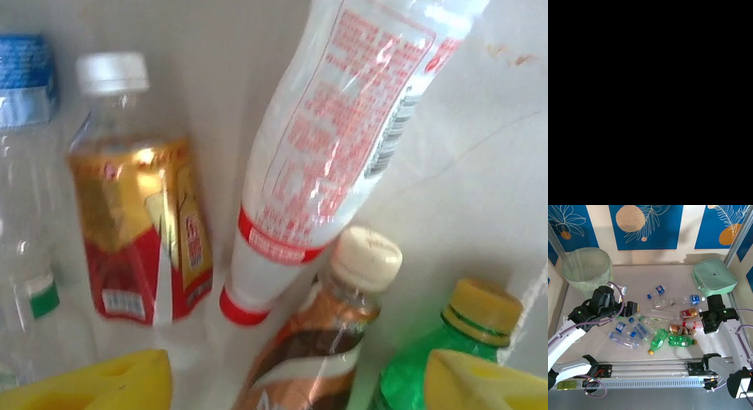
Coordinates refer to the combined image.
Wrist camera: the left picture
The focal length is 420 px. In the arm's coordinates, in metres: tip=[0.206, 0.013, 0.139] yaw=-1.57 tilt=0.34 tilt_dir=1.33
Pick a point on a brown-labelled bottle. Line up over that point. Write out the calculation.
Brown-labelled bottle: at (280, 388)
Where the gripper would land: (384, 199)
Error right in the image ≈ -0.035 m
Error up in the image ≈ -0.085 m
Image right, in the arm's axes = (cos(yaw), sin(yaw)) = (cos(-1.57), sin(-1.57)) = (0.001, -1.000)
Image up, in the arm's axes = (-sin(yaw), cos(yaw)) = (1.000, 0.001)
Move = error right × image right + error up × image up = -0.035 × (0.001, -1.000) + (-0.085) × (1.000, 0.001) = (-0.085, 0.035) m
Target = tip + move = (0.206, 0.013) + (-0.085, 0.035) = (0.121, 0.048) m
Length of the move = √((-0.085)² + 0.035²) = 0.092 m
Lined up before moving (within 0.02 m)? 0.092 ≥ 0.02, so no
